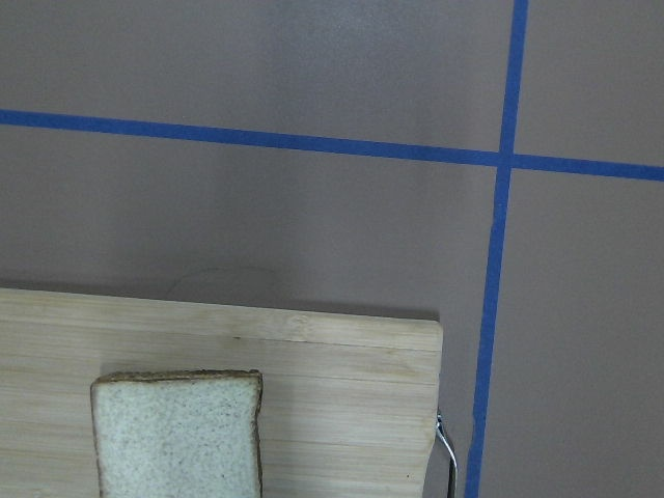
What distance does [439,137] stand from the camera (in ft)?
1.095

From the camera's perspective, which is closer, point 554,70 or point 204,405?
point 204,405

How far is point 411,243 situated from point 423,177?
0.152 feet

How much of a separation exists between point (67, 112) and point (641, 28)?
40.2 cm

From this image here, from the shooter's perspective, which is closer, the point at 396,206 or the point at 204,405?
the point at 204,405

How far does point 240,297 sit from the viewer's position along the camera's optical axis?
13.27 inches

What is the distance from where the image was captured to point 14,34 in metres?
0.329

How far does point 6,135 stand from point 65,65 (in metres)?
0.064

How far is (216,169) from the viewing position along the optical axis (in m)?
0.333

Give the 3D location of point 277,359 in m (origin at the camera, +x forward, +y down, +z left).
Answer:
(0.322, 0.075, 0.037)

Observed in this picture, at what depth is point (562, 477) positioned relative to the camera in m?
0.343

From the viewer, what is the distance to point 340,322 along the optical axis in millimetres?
322

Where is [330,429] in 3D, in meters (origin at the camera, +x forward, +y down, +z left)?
(0.324, 0.123, 0.002)

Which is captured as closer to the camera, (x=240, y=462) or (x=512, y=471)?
(x=240, y=462)

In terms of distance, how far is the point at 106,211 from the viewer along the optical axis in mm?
334

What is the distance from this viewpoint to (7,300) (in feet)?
1.046

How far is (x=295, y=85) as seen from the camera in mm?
332

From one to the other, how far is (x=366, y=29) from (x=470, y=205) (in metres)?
0.142

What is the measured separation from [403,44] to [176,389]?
276 millimetres

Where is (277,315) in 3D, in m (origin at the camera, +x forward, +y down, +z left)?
(0.321, 0.046, 0.037)

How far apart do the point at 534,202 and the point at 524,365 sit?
11.5 centimetres
